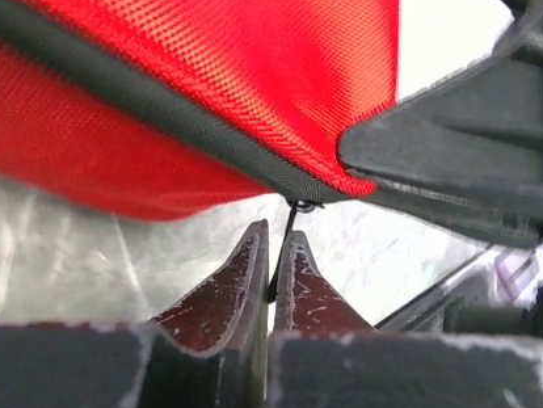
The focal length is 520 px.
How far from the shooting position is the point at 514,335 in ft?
1.186

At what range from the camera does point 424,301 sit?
386mm

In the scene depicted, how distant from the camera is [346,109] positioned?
0.165m

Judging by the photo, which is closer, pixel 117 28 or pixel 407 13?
pixel 117 28

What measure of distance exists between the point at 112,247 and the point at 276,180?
0.088 metres

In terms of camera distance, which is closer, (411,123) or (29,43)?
(29,43)

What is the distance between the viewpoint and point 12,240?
0.177 m

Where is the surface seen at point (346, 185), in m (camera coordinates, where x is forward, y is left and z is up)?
(0.158, -0.023, 0.006)

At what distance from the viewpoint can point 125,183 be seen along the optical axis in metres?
0.163

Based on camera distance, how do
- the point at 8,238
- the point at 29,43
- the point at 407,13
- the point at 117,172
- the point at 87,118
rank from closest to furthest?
the point at 29,43, the point at 87,118, the point at 117,172, the point at 8,238, the point at 407,13

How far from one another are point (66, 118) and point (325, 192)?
2.97 inches

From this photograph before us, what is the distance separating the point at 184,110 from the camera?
0.383 feet

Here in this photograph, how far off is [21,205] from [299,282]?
122 millimetres

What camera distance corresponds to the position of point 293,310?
0.087m

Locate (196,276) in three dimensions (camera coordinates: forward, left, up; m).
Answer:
(0.232, 0.033, -0.032)

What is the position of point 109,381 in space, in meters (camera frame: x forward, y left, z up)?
(0.033, 0.010, -0.011)

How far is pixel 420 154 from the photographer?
0.162 metres

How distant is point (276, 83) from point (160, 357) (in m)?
0.110

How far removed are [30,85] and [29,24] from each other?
0.066 ft

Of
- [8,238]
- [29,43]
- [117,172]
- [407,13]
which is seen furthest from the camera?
[407,13]

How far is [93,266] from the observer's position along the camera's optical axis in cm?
19.7

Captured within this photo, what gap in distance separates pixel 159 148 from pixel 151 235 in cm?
8.7
